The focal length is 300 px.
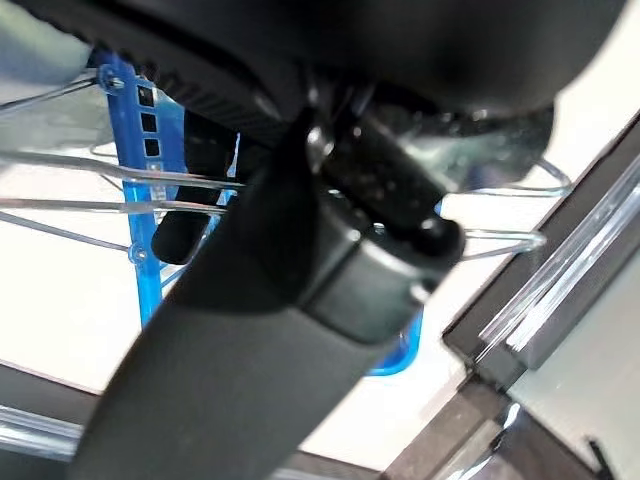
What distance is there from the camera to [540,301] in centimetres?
90.0

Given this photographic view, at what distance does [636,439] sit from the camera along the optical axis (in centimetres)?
79.7

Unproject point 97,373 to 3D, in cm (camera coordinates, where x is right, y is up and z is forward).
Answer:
(-44.1, -23.4, 58.4)

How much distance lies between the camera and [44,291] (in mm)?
495

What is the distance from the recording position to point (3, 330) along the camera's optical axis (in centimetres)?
48.9

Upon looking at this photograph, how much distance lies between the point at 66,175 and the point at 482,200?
931mm

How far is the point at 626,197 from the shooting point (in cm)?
86.9

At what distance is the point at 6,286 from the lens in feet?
1.536

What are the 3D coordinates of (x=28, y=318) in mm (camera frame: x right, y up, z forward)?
(-497, -109, 499)

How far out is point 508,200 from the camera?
2.950 feet

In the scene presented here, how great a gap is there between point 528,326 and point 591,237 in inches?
12.66

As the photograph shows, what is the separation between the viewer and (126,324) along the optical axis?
0.571 metres

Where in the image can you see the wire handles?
(112, 167)
